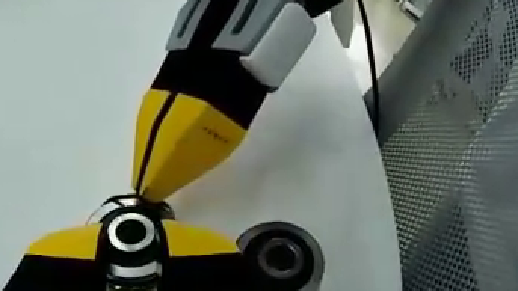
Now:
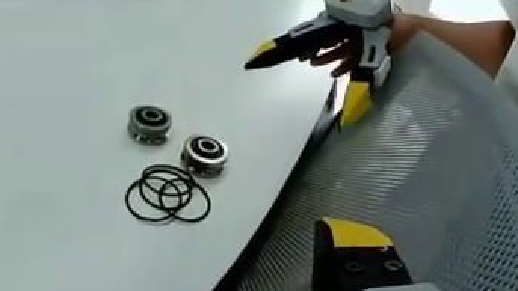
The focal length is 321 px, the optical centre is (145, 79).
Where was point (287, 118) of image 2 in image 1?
[327, 101]
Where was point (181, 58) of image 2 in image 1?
[124, 53]
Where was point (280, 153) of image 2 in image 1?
[359, 175]
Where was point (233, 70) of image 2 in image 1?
hidden
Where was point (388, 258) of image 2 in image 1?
on the gripper
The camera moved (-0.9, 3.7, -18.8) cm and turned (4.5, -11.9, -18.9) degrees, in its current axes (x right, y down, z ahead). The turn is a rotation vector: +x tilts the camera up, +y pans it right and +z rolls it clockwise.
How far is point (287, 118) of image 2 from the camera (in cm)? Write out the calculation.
Same point in image 1: (327, 101)
Lens distortion: too large to triangulate
Estimated depth ≈ 37.8 cm
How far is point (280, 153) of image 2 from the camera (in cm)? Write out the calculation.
Same point in image 1: (359, 175)
Lens distortion: too large to triangulate
Estimated depth ≈ 31.4 cm
